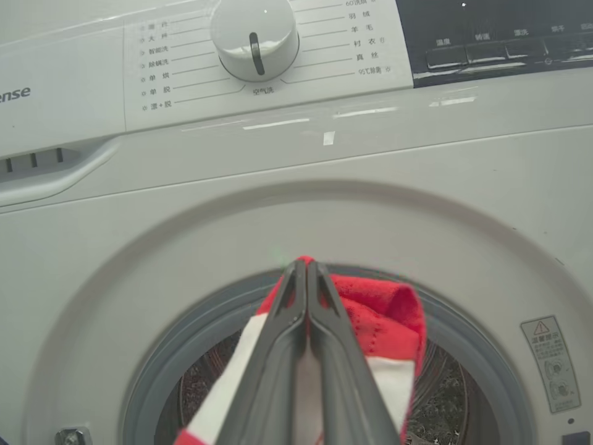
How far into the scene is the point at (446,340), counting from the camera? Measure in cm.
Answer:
21.0 cm
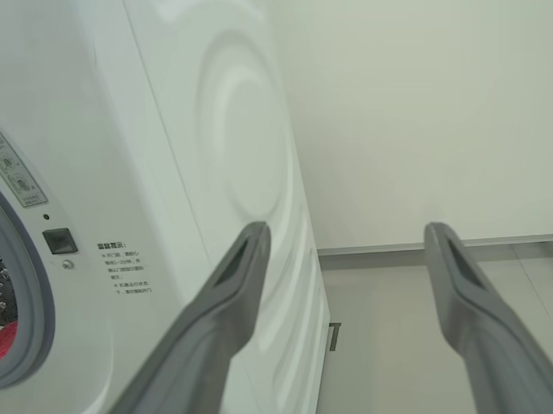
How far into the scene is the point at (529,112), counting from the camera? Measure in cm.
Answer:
77.2 cm
